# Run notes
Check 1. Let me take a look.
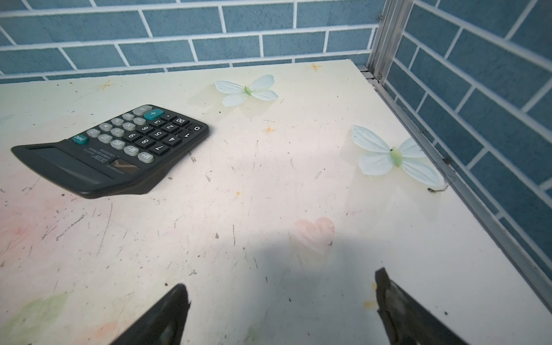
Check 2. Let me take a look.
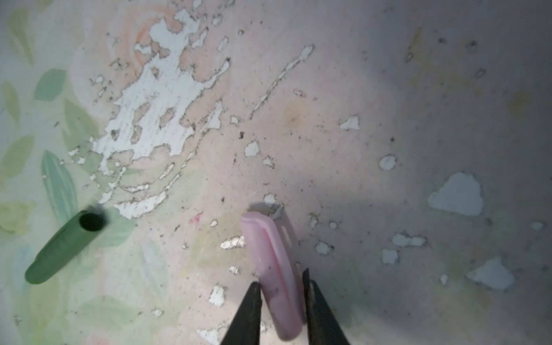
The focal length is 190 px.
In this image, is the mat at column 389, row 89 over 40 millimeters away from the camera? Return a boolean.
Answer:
true
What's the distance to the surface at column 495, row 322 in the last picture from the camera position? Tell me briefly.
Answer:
Somewhere near 85 millimeters.
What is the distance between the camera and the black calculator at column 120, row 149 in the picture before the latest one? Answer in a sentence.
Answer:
It's about 208 millimeters away.
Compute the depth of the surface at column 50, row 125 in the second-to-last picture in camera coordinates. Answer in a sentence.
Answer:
The camera is 274 millimeters from the surface at column 50, row 125 in the second-to-last picture.
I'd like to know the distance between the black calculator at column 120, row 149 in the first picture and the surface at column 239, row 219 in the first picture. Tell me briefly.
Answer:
About 150 millimeters, straight-line.
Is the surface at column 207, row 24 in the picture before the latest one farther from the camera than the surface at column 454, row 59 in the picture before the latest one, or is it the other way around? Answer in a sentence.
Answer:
That would be the surface at column 207, row 24 in the picture before the latest one.
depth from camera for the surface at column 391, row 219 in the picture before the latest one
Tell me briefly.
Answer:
Estimated at 184 millimeters.
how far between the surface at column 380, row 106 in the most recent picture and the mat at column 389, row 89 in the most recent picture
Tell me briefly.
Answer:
Around 7 millimeters.
